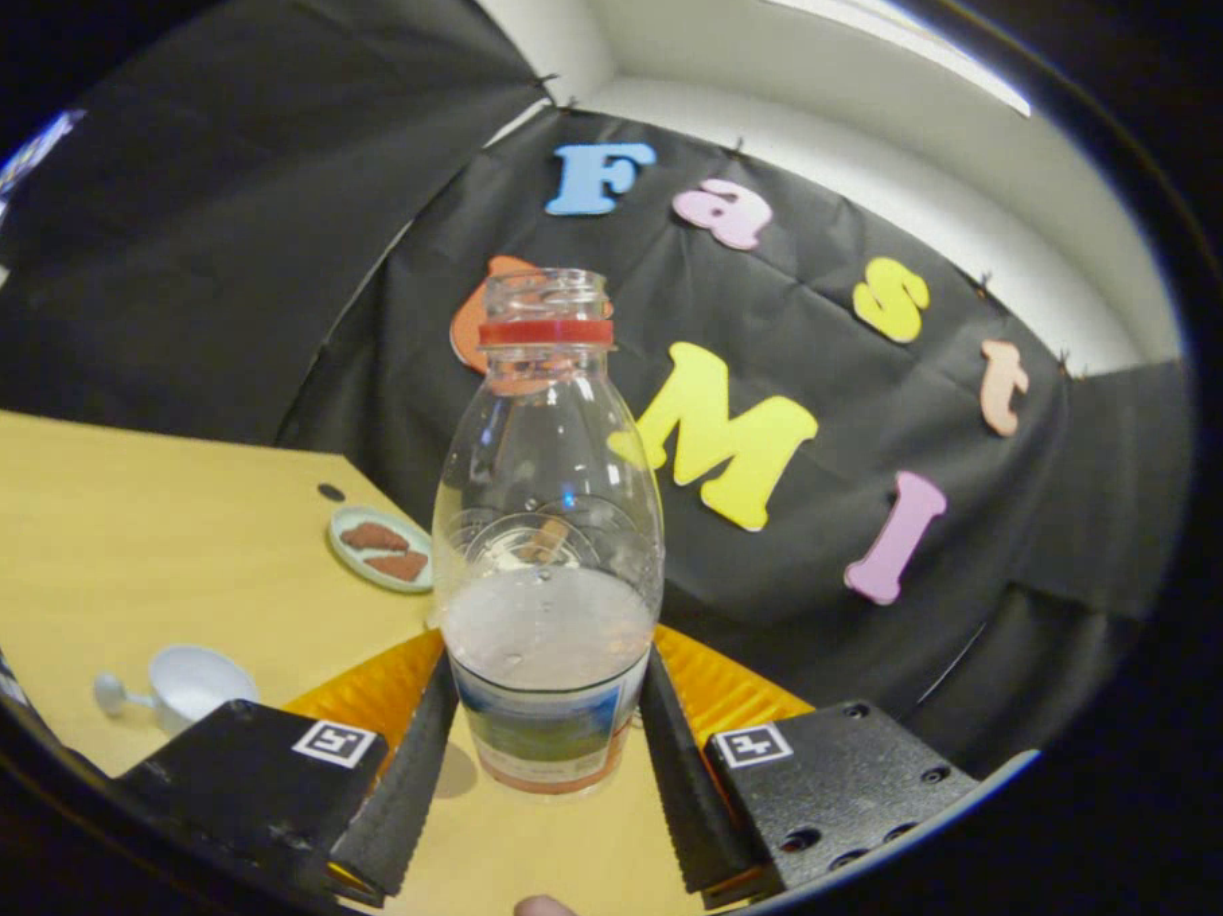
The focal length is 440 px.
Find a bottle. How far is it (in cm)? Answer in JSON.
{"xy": [550, 548], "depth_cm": 9.6}
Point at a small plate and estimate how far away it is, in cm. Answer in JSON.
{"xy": [353, 514], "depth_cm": 70.8}
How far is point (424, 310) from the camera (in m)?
0.99
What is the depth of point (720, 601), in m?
0.72
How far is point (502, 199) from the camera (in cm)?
103.9
